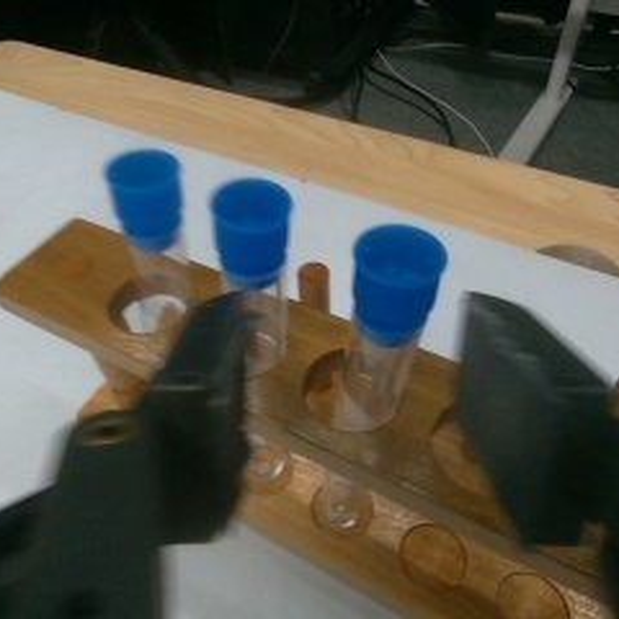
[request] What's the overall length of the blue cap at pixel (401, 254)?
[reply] ~2.1 cm
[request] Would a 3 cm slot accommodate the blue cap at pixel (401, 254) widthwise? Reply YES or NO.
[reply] YES
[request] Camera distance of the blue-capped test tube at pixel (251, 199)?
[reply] ~11.2 cm
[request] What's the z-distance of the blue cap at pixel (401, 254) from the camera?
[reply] ~9.9 cm
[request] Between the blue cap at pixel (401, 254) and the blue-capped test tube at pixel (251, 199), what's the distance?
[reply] ~3.3 cm
